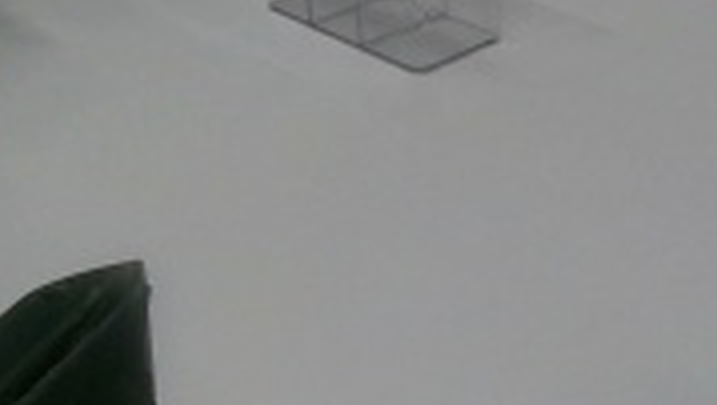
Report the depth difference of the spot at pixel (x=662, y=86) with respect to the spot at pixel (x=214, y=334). About 11.3cm
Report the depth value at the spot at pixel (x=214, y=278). About 30.0cm
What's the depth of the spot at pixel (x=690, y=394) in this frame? About 23.9cm
